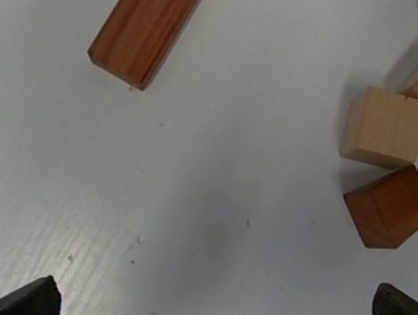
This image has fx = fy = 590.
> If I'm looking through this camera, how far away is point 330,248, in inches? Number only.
11.5
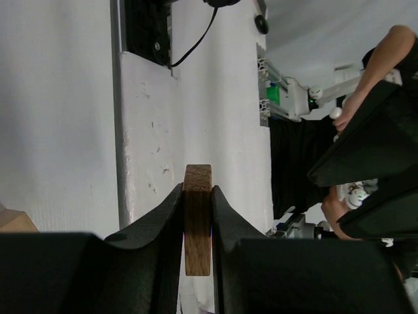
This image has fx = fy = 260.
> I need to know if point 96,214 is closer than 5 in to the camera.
Nope
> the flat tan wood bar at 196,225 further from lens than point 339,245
Yep
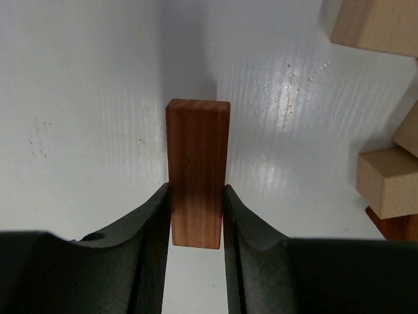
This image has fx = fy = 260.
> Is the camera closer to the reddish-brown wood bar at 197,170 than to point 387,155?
Yep
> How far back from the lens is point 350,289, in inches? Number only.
1.2
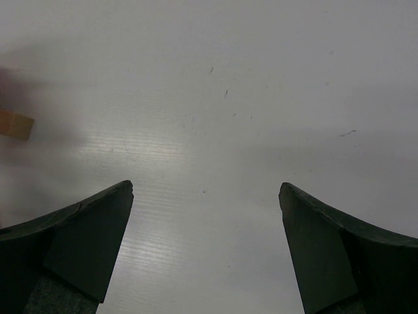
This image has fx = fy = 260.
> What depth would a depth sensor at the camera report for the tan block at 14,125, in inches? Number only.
12.3
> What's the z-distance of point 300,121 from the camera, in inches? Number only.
11.8
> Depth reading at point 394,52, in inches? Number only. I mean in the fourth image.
11.8
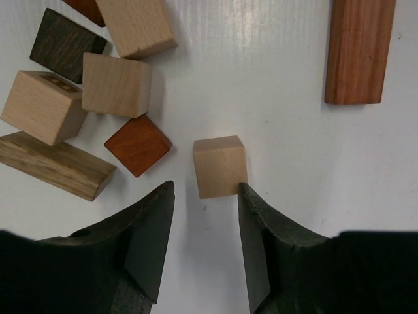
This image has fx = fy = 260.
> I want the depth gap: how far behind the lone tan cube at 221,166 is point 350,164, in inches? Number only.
1.3
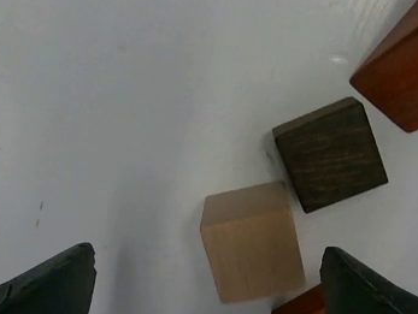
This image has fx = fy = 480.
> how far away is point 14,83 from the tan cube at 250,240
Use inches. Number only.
3.9
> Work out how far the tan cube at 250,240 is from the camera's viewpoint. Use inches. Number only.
5.8
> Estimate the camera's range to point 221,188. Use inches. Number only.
6.9
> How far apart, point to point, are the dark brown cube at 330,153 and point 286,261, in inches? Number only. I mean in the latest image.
1.5
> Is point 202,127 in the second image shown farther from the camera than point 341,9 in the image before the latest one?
Yep
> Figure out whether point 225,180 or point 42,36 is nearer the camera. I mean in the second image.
point 42,36
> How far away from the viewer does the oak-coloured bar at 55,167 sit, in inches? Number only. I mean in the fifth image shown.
5.7
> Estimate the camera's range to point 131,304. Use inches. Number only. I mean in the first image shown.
11.1
